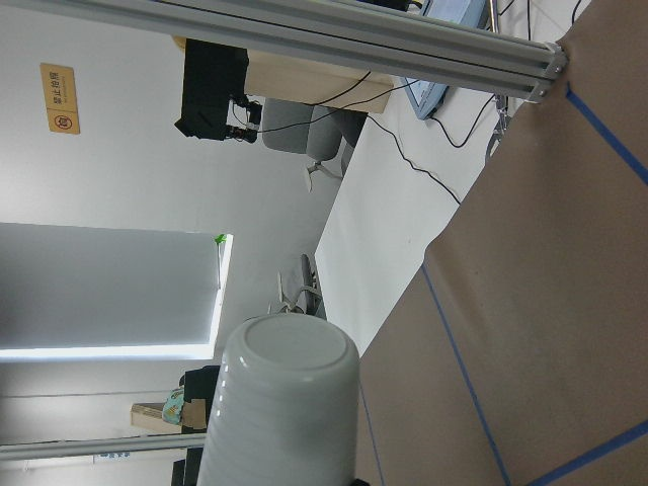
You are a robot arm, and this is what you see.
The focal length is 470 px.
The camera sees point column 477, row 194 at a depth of 28.6 inches.
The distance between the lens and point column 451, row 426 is 30.1 inches.
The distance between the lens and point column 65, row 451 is 48.1 inches.
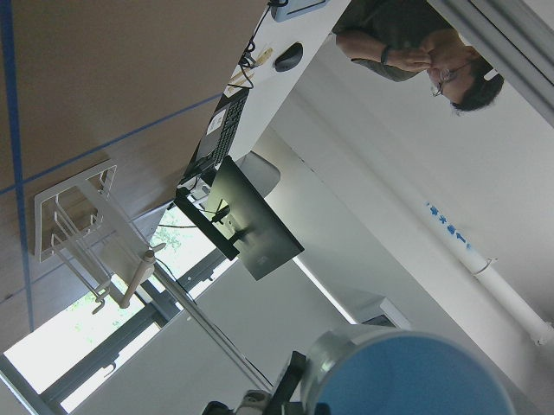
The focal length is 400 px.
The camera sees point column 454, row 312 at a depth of 94.7 inches.
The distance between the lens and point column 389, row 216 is 98.6 inches.
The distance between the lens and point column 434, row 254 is 99.2 inches.
